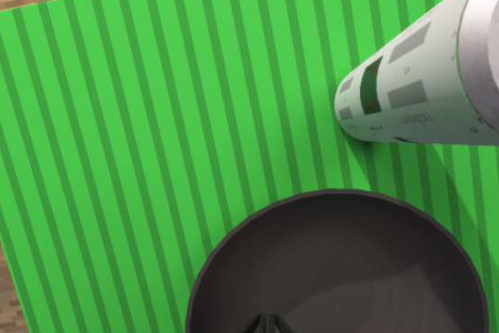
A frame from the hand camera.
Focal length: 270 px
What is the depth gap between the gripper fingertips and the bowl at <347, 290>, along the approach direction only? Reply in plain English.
8.6 cm along the approach axis.
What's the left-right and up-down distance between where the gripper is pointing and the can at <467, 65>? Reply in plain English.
5.0 cm right and 9.7 cm up should do it.
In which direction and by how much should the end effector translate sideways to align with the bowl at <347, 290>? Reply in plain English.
6.1 cm right.
